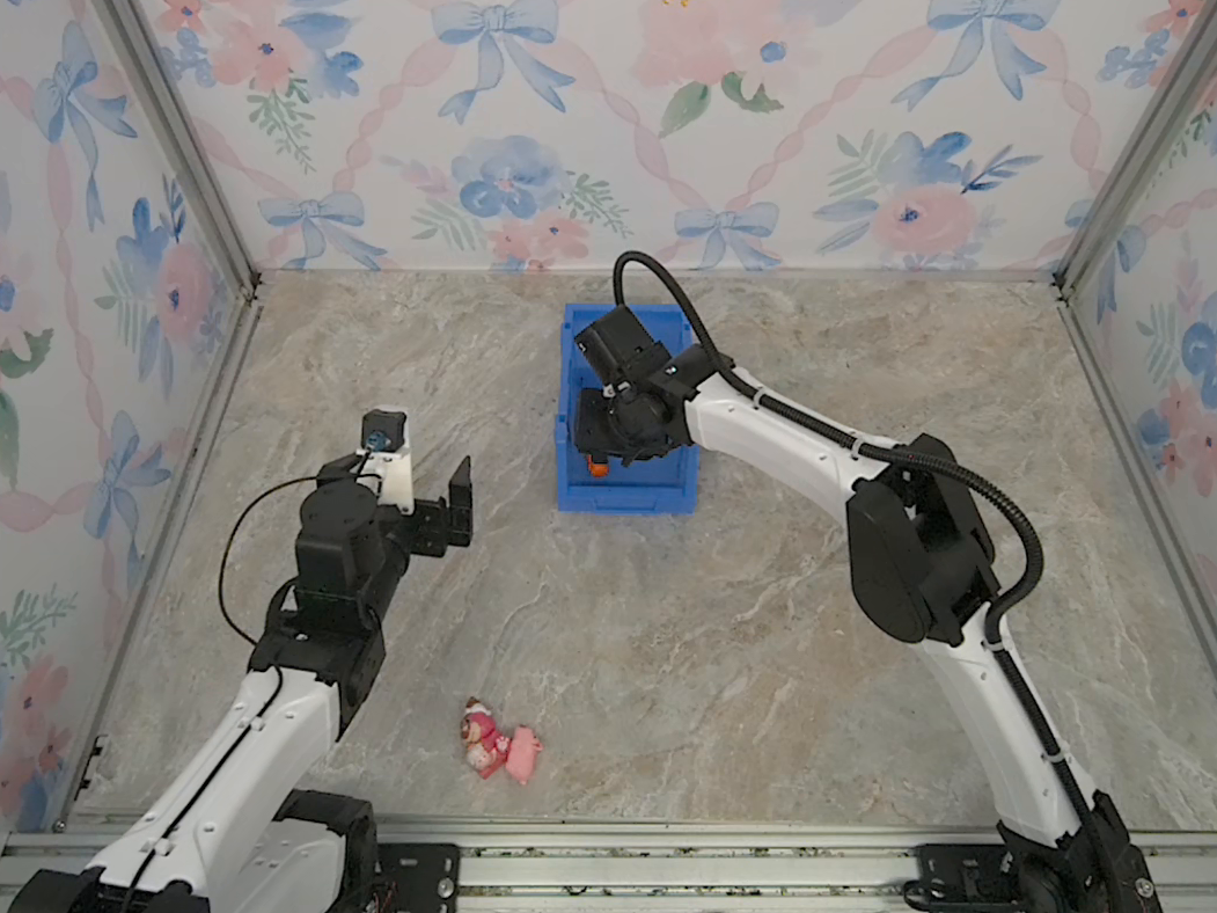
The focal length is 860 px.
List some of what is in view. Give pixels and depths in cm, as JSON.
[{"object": "pink plush toy", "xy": [492, 752], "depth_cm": 79.9}]
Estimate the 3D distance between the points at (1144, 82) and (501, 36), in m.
0.758
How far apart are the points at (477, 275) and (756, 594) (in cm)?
58.9
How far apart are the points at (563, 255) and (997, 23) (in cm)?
61.2
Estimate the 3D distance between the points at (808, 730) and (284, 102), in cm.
91.9
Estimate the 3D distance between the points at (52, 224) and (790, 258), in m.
0.903
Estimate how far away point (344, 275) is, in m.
1.227
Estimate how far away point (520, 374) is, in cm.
112.2
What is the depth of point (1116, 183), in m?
1.110
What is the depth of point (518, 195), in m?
1.164
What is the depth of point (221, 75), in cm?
101.8
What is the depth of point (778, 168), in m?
1.125
